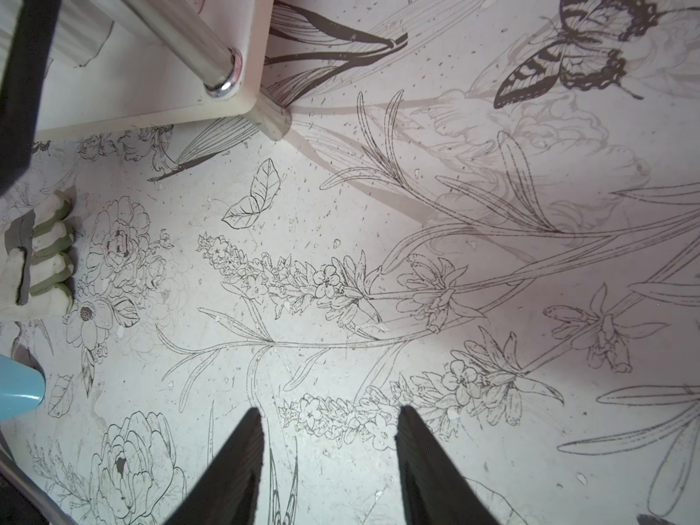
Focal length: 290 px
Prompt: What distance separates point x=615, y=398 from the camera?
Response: 6.0 inches

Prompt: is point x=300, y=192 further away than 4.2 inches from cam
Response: Yes

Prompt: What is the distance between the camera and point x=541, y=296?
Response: 6.6 inches

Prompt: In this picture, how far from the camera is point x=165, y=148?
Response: 11.5 inches

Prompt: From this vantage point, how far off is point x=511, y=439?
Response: 6.5 inches

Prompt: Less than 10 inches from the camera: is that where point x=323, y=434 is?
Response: Yes

